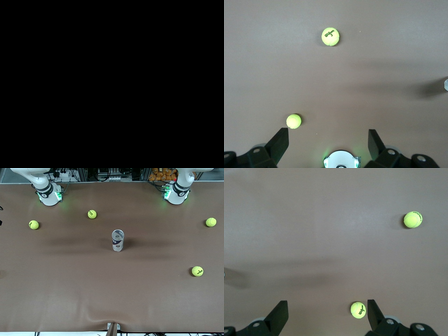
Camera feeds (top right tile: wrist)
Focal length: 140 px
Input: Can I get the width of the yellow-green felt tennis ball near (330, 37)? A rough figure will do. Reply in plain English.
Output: A grasp on the yellow-green felt tennis ball near (330, 37) requires a jaw opening of about 7 centimeters.
